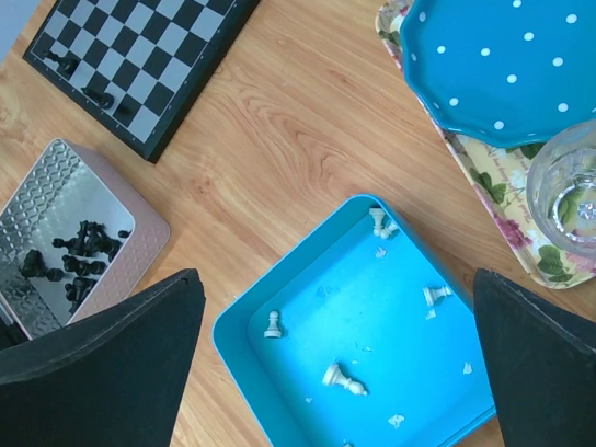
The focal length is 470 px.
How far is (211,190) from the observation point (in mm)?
497

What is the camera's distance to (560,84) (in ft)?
1.141

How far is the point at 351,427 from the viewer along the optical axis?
388 millimetres

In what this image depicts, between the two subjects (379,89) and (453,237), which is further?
(379,89)

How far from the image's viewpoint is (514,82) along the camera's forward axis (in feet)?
1.197

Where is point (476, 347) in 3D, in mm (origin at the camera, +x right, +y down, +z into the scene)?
(139, 97, 356)

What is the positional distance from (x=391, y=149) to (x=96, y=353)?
36.3 centimetres

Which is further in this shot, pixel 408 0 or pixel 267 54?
pixel 267 54

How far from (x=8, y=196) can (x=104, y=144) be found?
167mm

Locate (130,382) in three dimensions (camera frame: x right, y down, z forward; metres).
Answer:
(-0.035, 0.033, 0.101)

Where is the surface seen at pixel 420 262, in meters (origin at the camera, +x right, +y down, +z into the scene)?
(0.103, 0.032, 0.386)

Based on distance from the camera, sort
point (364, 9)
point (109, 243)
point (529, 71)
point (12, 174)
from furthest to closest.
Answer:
1. point (12, 174)
2. point (109, 243)
3. point (364, 9)
4. point (529, 71)

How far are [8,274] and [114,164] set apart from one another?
0.579 ft

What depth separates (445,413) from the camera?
358 mm

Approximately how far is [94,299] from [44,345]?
428 mm

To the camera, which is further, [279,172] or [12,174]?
[12,174]

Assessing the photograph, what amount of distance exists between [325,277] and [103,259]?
26.9cm

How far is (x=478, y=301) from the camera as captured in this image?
0.140 m

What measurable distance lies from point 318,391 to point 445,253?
0.529 feet

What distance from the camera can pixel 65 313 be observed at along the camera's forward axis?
54.8cm

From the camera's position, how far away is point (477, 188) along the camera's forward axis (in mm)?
363

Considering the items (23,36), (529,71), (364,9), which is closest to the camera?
(529,71)

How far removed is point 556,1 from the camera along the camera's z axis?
1.180 feet
